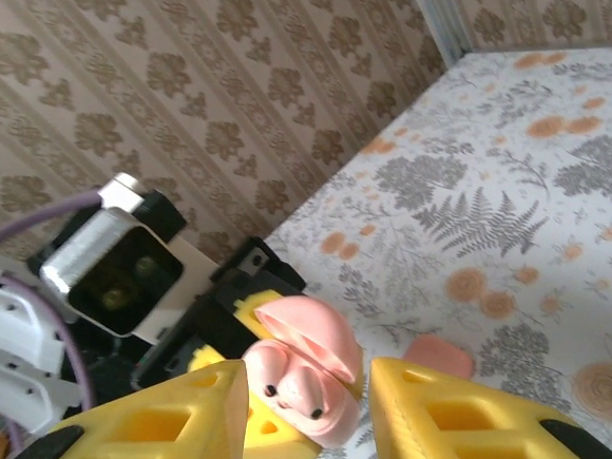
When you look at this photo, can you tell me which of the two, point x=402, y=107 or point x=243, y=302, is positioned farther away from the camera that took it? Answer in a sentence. Point x=402, y=107 is more distant.
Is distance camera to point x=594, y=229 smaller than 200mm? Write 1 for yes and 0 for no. 0
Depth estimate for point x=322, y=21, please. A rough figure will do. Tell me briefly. Estimated at 697mm.
